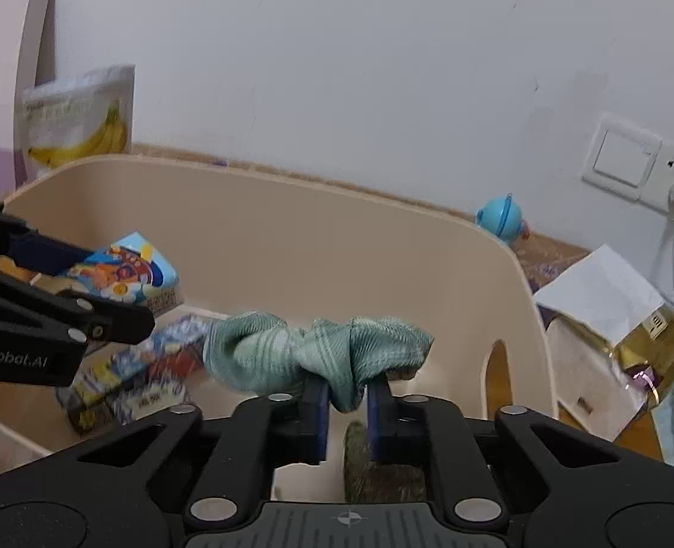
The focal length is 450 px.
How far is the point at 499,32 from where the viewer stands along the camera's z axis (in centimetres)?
41.9

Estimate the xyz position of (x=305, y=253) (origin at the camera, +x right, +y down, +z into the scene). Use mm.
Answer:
(-21, -13, 292)

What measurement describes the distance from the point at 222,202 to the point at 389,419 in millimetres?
222

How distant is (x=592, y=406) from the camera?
0.909 feet

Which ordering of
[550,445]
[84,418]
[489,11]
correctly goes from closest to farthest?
1. [550,445]
2. [84,418]
3. [489,11]

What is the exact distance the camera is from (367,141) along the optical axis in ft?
1.736

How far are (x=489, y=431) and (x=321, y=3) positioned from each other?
0.502 m

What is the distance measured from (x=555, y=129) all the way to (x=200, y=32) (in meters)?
0.454

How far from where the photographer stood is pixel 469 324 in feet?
0.877

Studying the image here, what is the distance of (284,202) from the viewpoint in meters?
0.277

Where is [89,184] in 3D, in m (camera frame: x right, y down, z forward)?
(-0.174, -0.062, 0.276)

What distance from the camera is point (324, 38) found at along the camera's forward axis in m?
0.470

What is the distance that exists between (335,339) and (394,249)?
14.7 cm

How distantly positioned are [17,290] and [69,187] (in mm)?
174

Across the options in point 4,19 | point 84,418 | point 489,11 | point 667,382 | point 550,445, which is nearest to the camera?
point 550,445

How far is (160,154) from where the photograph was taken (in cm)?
56.9

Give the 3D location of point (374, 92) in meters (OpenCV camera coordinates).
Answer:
(0.043, -0.213, 0.494)

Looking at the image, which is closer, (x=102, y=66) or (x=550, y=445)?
(x=550, y=445)

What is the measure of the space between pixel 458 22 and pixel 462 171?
0.181m

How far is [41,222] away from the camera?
0.246 m

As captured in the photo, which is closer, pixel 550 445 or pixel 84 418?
pixel 550 445

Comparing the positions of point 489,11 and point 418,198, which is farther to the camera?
point 418,198

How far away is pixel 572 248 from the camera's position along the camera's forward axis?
518mm
